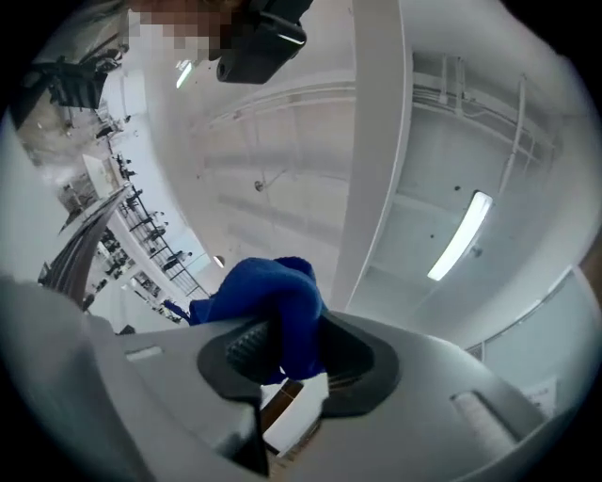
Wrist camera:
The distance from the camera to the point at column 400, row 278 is 262 cm.
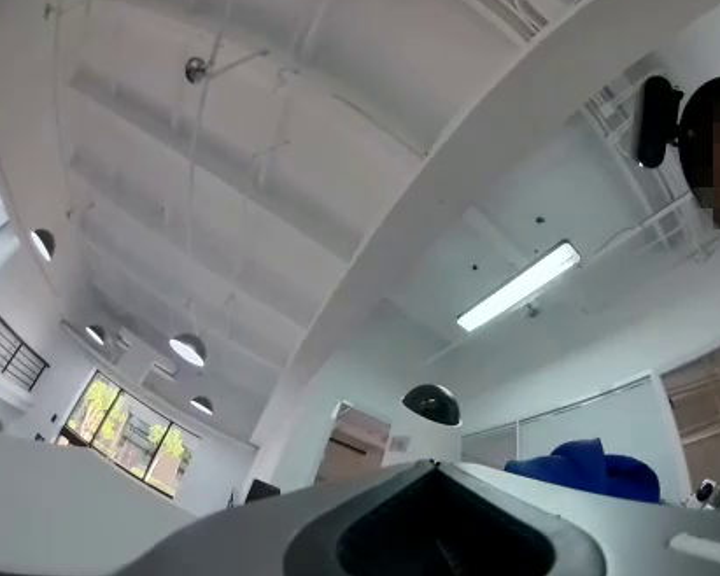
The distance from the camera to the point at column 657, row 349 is 118 cm.
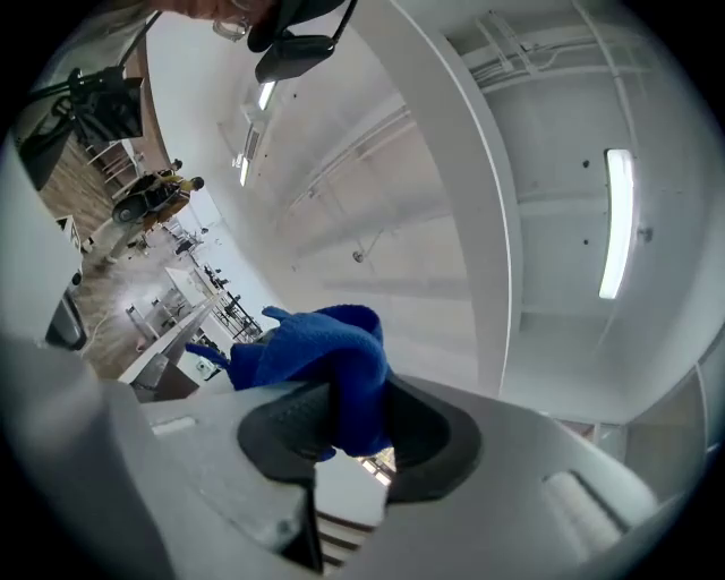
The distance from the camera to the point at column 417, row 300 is 339 cm.
